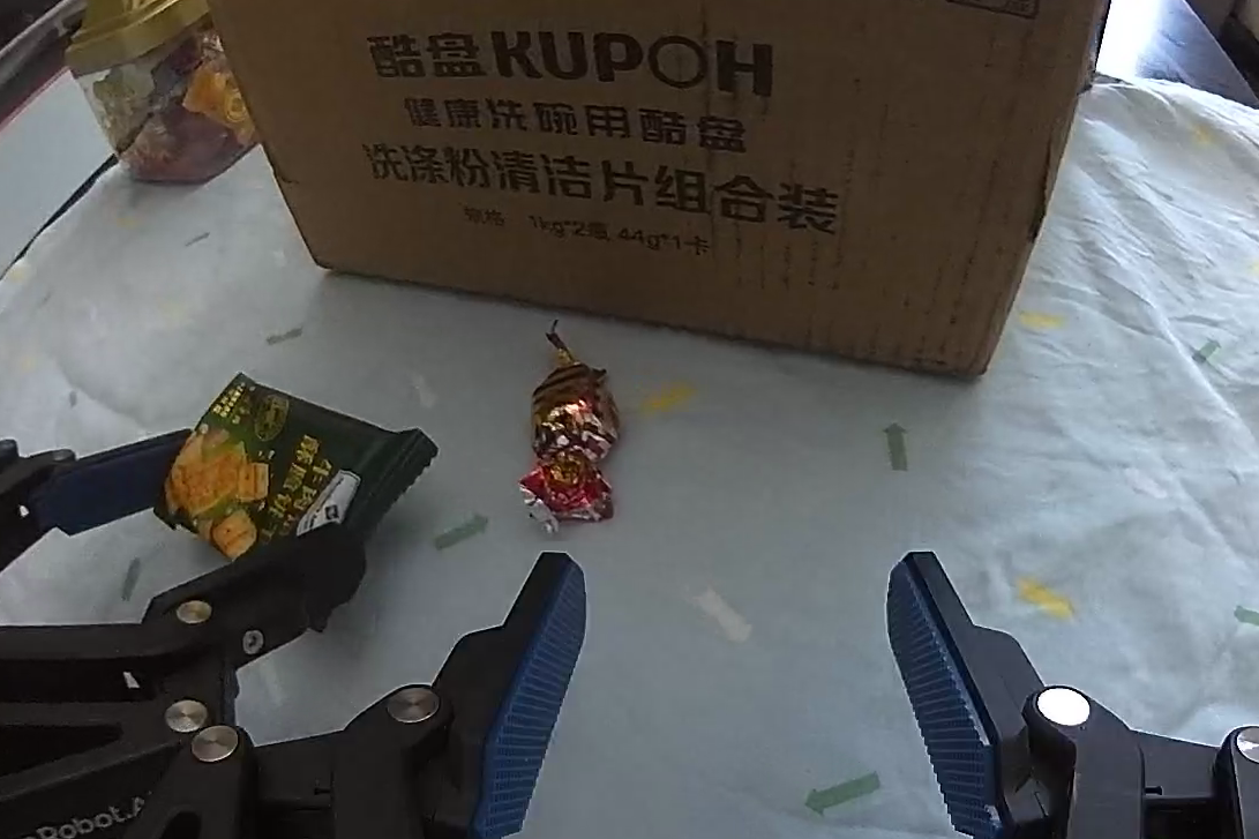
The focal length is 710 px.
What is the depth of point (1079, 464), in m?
0.176
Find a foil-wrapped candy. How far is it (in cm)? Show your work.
Location: (575, 411)
Opposite edges: (532, 426), (619, 434)
Size in pixels = sqrt((619 - 532)**2 + (434 - 426)**2) = 87 px
Real size ~ 2.2 cm
Depth = focal length * real size / size in pixels = 710 * 2.2 / 87 = 18.0 cm
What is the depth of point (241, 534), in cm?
13.6
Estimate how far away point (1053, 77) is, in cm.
11.7
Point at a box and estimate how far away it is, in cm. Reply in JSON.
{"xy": [710, 46], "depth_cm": 13.2}
